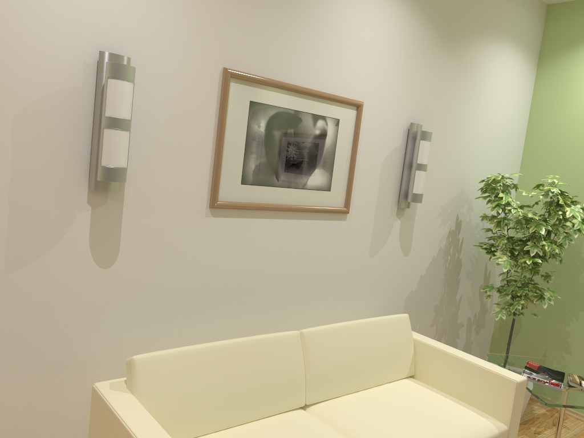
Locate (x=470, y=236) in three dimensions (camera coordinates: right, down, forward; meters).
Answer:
(1.46, 0.15, 4.15)

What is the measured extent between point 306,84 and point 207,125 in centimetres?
67

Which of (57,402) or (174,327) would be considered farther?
(174,327)

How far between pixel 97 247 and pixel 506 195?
286cm

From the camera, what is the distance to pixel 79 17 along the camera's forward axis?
204 centimetres

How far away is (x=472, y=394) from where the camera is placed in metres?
2.92

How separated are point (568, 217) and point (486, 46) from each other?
142cm

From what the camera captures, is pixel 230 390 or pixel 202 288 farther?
pixel 202 288

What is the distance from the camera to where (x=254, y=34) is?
257cm

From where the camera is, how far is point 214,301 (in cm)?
267

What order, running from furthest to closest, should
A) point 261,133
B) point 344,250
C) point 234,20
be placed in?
1. point 344,250
2. point 261,133
3. point 234,20

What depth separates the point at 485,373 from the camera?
2863mm

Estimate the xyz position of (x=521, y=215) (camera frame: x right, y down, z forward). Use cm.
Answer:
(186, -3, 409)

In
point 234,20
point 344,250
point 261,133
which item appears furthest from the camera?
point 344,250

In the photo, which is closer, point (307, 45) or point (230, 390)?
point (230, 390)

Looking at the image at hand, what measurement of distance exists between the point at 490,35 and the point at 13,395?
3858 mm

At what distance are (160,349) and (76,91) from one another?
50.1 inches

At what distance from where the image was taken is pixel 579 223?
145 inches

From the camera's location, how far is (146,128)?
2.29m

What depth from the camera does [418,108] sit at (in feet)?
11.4

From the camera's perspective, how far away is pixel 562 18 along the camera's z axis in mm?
4232

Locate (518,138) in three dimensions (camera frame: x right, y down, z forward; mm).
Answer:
(1964, -694, 4382)

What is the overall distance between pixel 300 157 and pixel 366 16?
96 centimetres
